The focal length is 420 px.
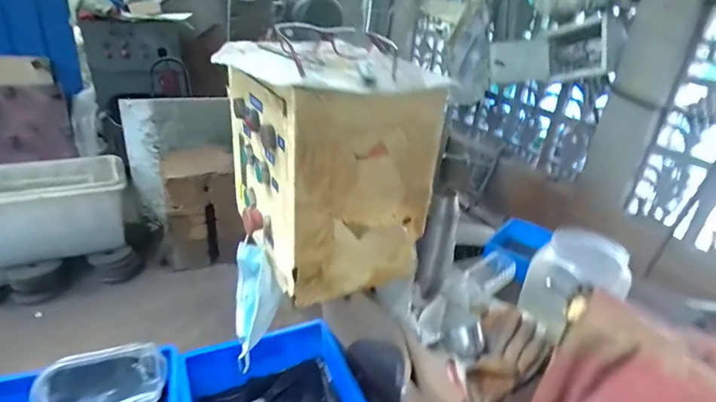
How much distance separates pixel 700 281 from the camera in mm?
2038

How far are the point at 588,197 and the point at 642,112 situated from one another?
550 millimetres

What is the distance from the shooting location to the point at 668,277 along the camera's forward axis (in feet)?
7.030

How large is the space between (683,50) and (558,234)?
1959 mm

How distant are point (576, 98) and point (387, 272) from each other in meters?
2.447

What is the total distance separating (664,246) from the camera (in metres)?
2.147

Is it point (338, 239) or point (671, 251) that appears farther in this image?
point (671, 251)

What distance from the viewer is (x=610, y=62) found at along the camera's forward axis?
7.629 feet

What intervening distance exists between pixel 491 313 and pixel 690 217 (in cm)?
199.6

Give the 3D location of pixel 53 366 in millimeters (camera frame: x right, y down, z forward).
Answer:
(-527, 287, 720)

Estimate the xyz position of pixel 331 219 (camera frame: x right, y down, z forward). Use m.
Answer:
(-0.032, 0.022, 0.507)

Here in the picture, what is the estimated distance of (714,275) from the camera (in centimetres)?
199.9

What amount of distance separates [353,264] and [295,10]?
243.3 centimetres

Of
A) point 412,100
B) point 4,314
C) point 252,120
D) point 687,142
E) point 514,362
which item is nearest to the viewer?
point 412,100

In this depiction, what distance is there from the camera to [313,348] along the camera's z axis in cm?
89.7

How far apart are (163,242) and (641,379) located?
2.047m

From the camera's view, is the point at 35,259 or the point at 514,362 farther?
the point at 35,259

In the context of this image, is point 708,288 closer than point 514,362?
No

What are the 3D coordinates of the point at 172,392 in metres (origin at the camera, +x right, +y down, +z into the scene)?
(-0.347, 0.360, 0.782)

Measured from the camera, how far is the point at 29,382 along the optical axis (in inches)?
28.27

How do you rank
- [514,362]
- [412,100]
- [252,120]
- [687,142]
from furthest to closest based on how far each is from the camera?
[687,142]
[514,362]
[252,120]
[412,100]

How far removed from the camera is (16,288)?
1876 mm

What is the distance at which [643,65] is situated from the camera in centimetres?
220.3
